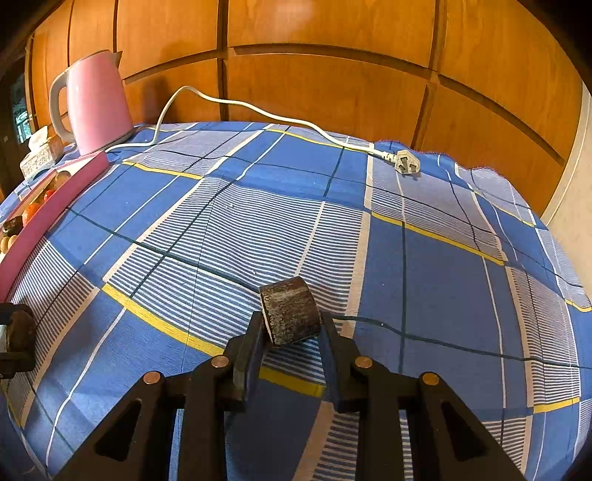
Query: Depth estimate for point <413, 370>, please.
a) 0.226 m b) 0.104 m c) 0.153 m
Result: b)
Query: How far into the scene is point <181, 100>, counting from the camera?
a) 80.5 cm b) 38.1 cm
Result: b)
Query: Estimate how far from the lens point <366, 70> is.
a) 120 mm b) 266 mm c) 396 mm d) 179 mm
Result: b)
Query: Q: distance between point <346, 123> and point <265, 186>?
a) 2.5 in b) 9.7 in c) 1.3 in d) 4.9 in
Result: b)
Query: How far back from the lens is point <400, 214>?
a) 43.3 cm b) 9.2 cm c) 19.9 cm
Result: c)
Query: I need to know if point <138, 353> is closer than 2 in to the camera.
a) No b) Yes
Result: a)
